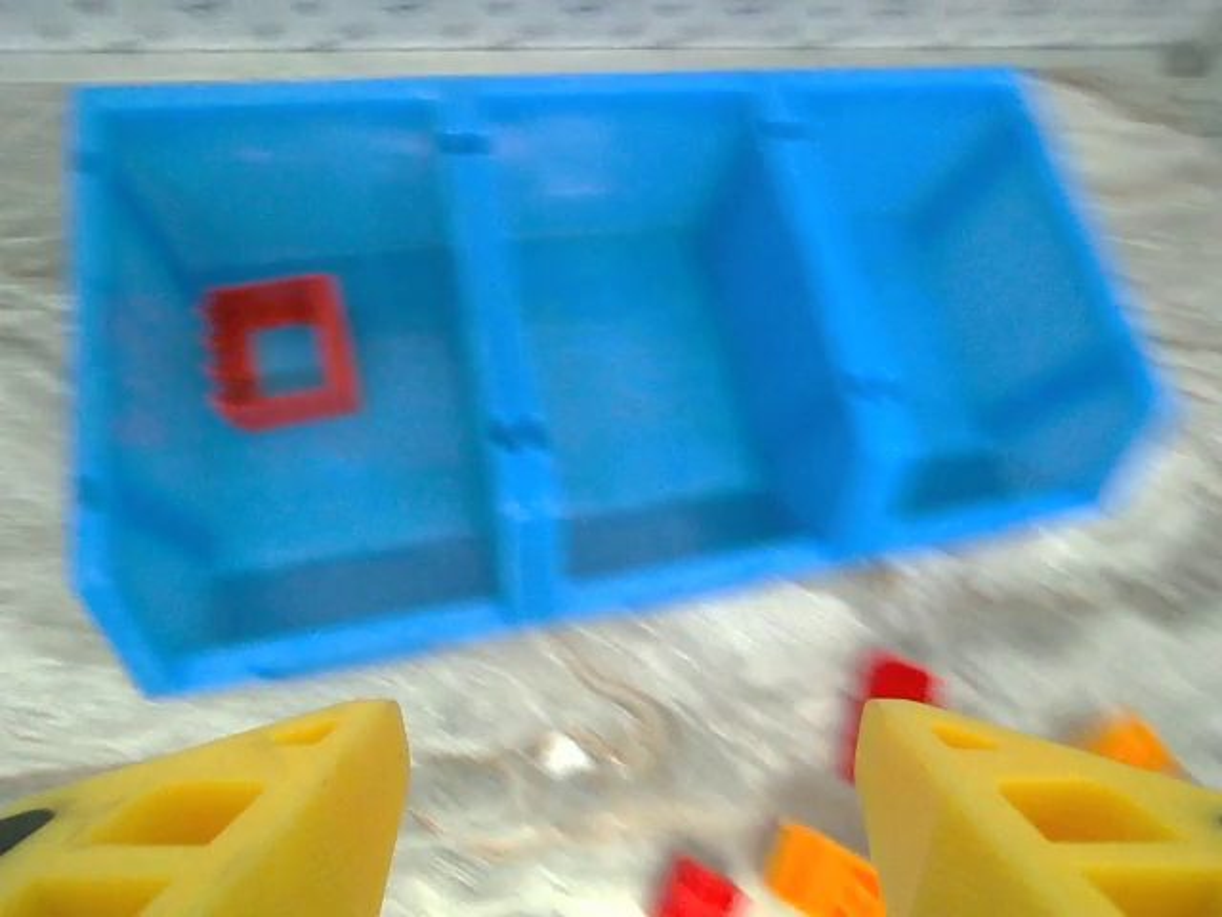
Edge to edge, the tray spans 24.5 centimetres.
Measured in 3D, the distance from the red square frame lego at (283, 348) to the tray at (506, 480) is 18.3 centimetres.
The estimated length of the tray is 45.3 centimetres.
